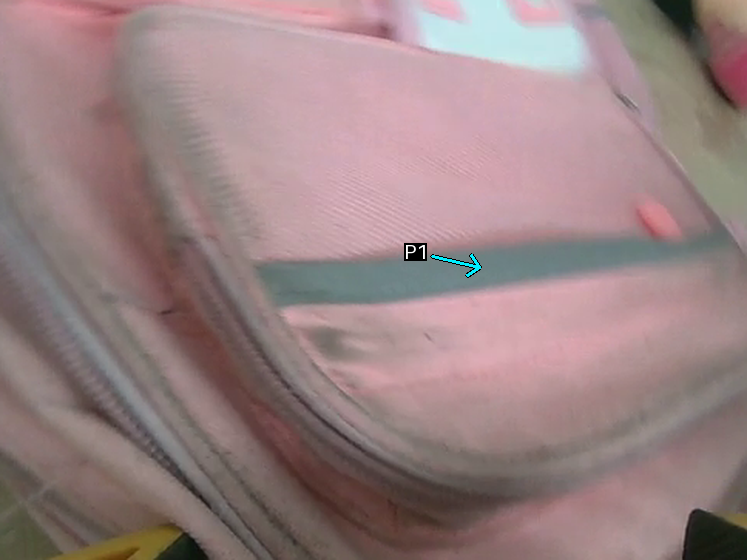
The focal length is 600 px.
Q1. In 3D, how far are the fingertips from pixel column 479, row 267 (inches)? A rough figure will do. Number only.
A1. 3

